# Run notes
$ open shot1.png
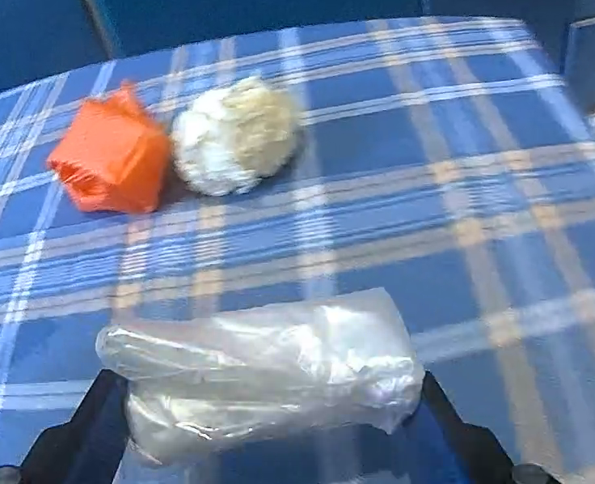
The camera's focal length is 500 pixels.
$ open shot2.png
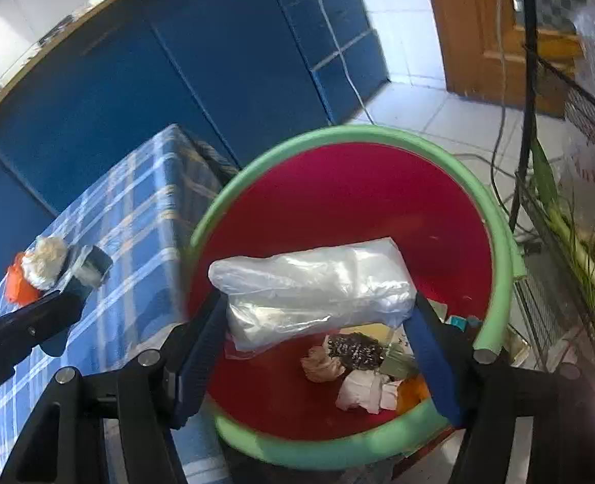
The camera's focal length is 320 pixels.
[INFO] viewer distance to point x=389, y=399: 31.5 cm
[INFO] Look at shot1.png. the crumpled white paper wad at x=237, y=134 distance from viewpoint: 21.3 cm
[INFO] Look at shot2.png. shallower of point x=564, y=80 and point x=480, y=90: point x=564, y=80
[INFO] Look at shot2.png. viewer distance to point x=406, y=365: 32.2 cm
